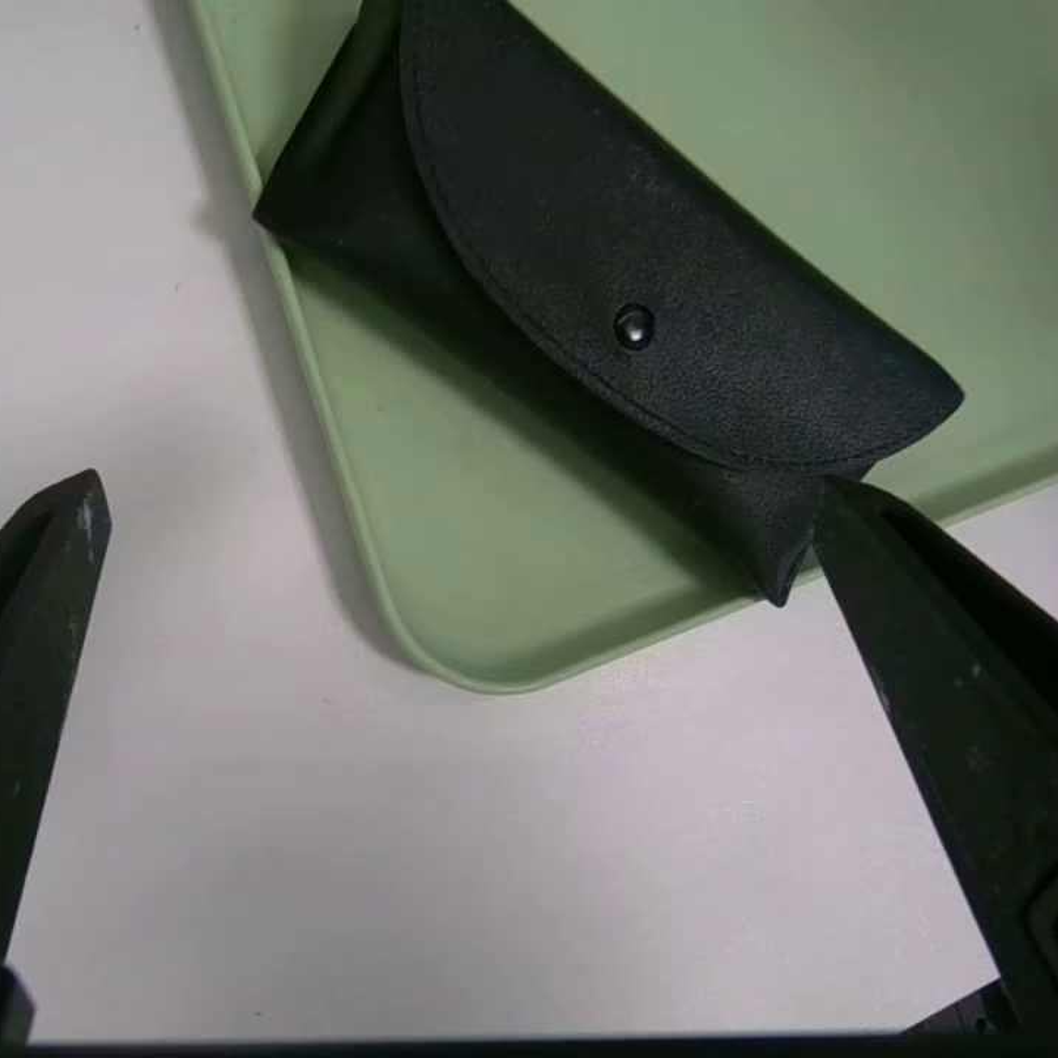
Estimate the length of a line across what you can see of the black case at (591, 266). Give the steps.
Real size ≈ 15.7 cm
Opposite edges: (327, 72), (866, 469)
Size in pixels = sqrt((866 - 327)^2 + (469 - 72)^2) = 669 px
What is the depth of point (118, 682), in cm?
22.1
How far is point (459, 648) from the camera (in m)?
0.24
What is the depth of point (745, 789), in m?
0.26
